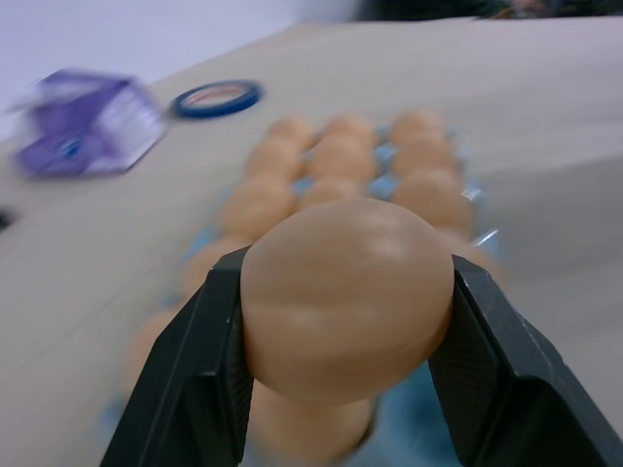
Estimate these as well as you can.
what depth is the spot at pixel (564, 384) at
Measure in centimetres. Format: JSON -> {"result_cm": 6.0}
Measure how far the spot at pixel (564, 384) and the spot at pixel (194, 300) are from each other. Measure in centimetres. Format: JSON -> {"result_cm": 6.4}
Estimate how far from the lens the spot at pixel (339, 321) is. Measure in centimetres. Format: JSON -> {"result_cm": 6.8}
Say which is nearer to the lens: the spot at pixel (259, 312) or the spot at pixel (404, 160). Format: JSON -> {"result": "spot at pixel (259, 312)"}
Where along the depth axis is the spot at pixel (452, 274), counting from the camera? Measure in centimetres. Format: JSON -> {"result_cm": 7.6}
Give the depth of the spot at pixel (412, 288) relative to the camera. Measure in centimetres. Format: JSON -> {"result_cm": 7.1}
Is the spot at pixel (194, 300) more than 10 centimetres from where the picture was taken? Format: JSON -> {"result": false}
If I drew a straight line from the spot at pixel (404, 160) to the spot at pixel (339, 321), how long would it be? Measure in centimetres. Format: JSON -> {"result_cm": 17.1}
